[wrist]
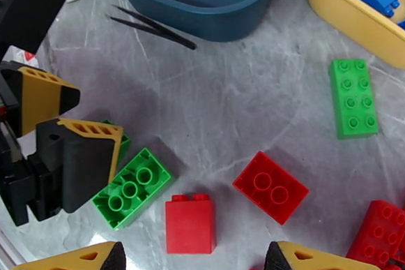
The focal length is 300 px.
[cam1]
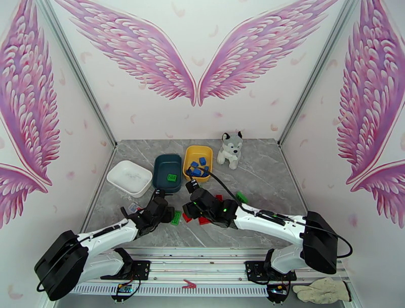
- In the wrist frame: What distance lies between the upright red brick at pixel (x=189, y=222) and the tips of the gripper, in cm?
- around 10.6cm
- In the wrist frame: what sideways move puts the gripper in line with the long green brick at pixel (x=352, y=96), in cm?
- right 12.5cm
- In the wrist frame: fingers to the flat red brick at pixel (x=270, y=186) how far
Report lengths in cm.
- around 12.4cm
